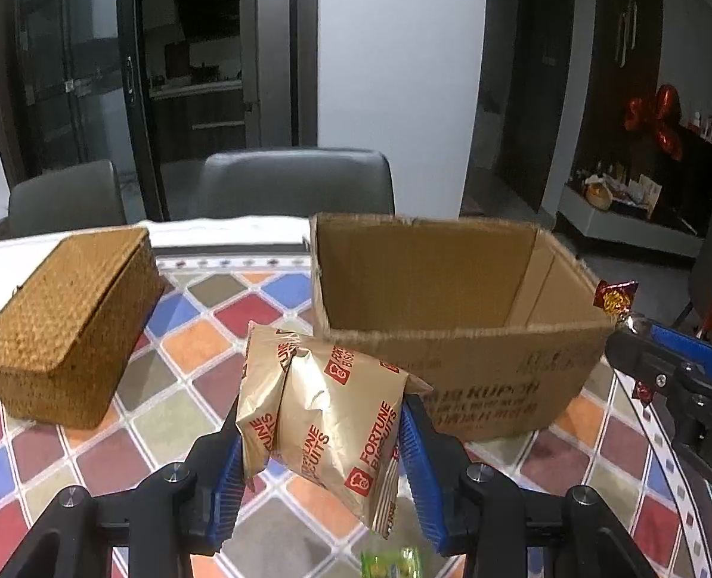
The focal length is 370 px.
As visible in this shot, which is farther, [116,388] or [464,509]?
[116,388]

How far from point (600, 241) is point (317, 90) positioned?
81.20 inches

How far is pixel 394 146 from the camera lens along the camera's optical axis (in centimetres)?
131.2

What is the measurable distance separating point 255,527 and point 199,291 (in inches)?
12.86

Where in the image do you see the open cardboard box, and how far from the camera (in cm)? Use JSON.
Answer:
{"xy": [457, 377], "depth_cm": 23.1}

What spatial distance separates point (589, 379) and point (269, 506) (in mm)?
382

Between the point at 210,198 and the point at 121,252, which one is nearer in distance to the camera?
the point at 121,252

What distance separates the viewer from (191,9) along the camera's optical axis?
2403 millimetres

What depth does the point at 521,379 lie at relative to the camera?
0.244 meters

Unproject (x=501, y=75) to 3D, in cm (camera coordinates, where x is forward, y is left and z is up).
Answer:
(287.4, -140.9, 203.0)

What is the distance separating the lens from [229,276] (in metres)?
0.496

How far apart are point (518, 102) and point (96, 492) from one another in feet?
11.890

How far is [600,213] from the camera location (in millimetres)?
1868

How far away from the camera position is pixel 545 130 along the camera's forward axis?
7.946ft

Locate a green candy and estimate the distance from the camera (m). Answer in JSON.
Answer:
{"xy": [391, 566], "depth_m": 0.206}

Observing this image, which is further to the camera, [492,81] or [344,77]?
[492,81]

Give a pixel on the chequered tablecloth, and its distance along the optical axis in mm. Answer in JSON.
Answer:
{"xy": [51, 478], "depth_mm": 223}

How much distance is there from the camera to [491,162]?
333.0 cm

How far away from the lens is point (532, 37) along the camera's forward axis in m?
2.350

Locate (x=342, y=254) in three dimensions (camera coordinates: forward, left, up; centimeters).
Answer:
(33.2, 1.2, 3.2)

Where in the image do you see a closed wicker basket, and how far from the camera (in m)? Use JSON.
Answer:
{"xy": [75, 323], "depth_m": 0.270}
